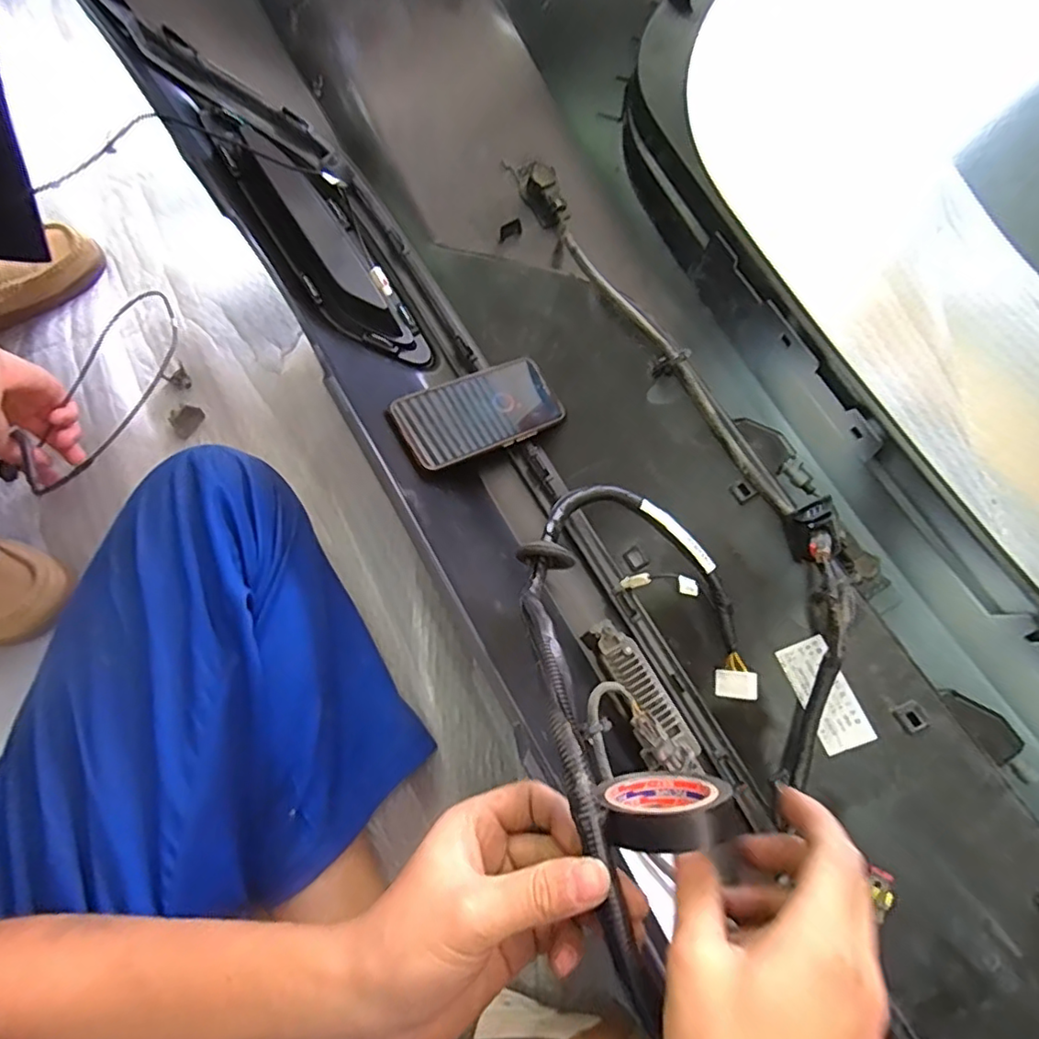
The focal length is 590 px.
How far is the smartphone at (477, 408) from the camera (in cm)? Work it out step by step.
Edges: (403, 440), (550, 389)
Actual size across the line of sight ≈ 14.4 cm
Apparent size = √((550 − 403)² + (440 − 389)²) = 156 px
Distance = focal length × actual size ÷ apparent size = 590 × 14.4 ÷ 156 = 54.5 cm
